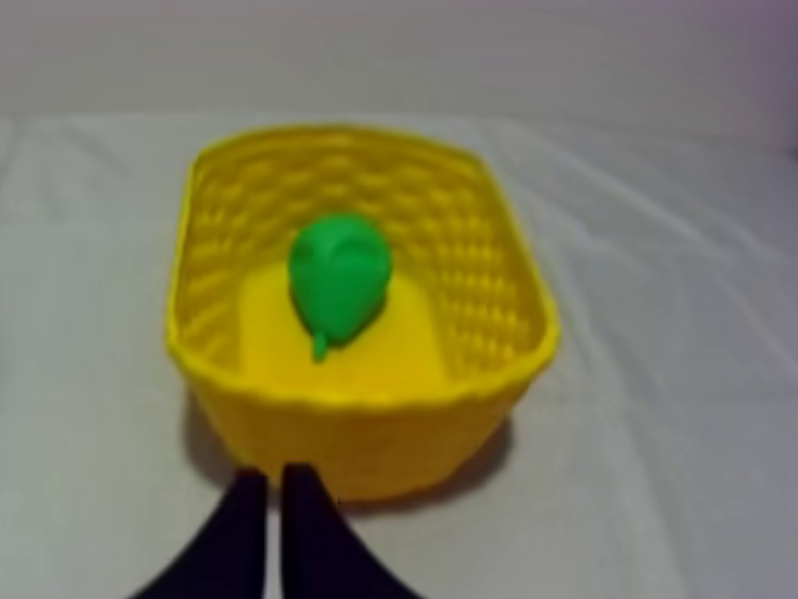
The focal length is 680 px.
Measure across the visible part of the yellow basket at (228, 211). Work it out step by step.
Actual size ≈ 17.9 cm
Edges: (170, 285), (557, 345)
Size in pixels = √((557 − 170)² + (345 − 285)²) = 392 px
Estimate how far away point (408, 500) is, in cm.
34.2
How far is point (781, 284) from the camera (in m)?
0.487
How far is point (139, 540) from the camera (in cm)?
31.9
